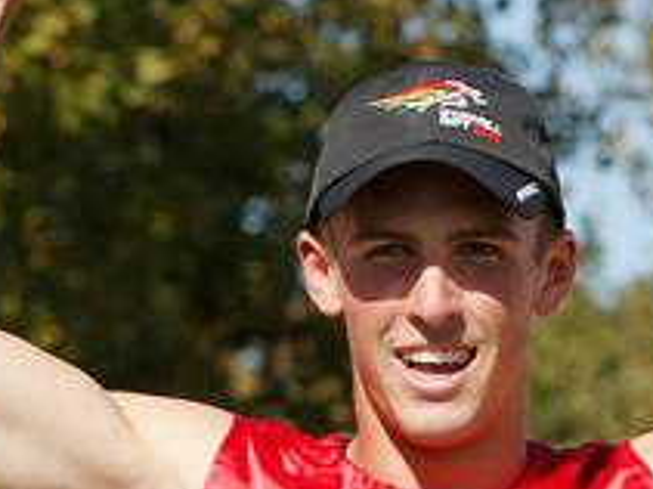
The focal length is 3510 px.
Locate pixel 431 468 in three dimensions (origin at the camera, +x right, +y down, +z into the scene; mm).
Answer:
(129, 276, 4308)

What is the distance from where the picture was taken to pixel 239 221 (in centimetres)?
1980

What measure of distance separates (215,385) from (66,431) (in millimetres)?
15137

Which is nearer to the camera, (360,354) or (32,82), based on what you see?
(360,354)

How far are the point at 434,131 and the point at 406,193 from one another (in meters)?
0.10

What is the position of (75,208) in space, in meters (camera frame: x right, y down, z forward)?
(-1.32, -0.19, 18.56)

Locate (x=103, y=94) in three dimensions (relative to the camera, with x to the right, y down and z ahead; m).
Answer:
(-1.09, -0.73, 17.19)

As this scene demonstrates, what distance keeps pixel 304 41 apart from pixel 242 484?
15350 mm

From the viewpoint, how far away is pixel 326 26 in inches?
784

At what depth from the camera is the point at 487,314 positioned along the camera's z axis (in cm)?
423

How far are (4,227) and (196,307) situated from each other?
7.27 ft

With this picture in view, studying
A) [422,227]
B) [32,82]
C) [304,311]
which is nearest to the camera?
[422,227]

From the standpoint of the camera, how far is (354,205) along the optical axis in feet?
14.0

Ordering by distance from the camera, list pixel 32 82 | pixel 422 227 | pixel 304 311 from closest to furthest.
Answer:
pixel 422 227
pixel 32 82
pixel 304 311

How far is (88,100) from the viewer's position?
56.1 feet

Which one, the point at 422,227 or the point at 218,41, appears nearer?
the point at 422,227

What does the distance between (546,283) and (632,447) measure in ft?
0.81

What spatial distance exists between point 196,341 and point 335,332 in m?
1.23

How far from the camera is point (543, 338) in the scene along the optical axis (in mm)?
30342

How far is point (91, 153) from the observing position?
18.5 meters

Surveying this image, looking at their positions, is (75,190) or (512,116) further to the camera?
(75,190)

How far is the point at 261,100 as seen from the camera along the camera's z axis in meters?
19.9

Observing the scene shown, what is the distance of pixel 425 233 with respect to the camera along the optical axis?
4239 mm
